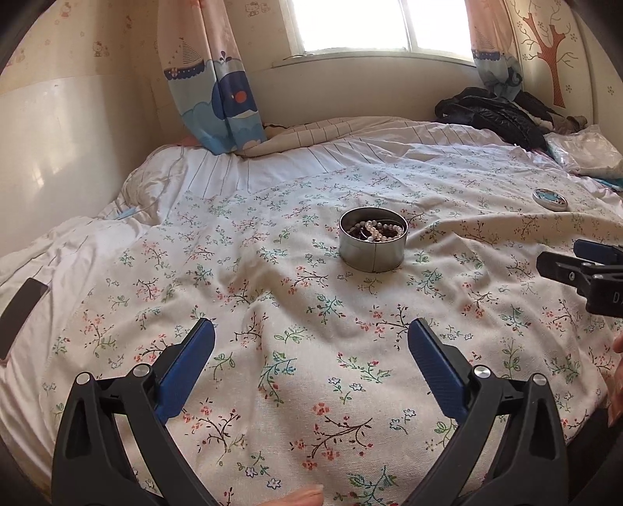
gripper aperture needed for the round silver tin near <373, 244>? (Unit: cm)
9.1 cm.
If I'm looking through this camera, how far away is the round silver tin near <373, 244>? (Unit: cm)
29.4 cm.
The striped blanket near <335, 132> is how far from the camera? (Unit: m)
0.896 m.
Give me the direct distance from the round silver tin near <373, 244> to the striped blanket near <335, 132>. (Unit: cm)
77.3 cm.
